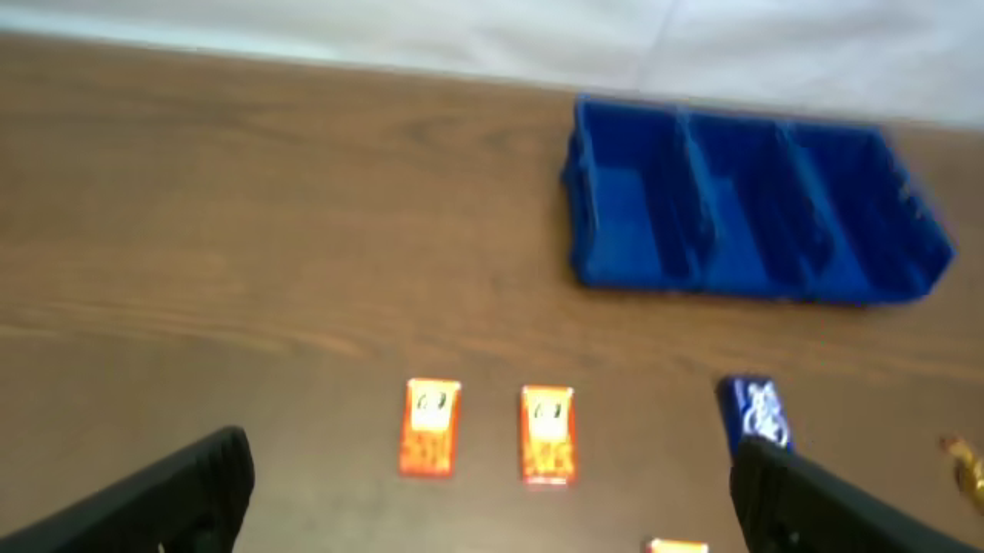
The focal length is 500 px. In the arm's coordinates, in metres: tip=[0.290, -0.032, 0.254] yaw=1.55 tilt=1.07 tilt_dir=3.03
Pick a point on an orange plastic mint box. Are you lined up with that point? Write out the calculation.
Orange plastic mint box: pixel (428, 438)
Going straight down, the gripper lands: below the image
Error right in the image ≈ -0.010 m
Error up in the image ≈ 0.075 m
Image right, in the arm's axes = (cos(yaw), sin(yaw)) = (cos(1.55), sin(1.55)) = (0.021, 1.000)
Image up, in the arm's axes = (-sin(yaw), cos(yaw)) = (-1.000, 0.021)
Move = error right × image right + error up × image up = -0.010 × (0.021, 1.000) + 0.075 × (-1.000, 0.021) = (-0.075, -0.008) m
New position = tip + move = (0.290, -0.032) + (-0.075, -0.008) = (0.215, -0.040) m
Distance to move = √((-0.075)² + (-0.008)²) = 0.075 m
Lined up (within 0.02 m)? 0.075 ≥ 0.02, so no
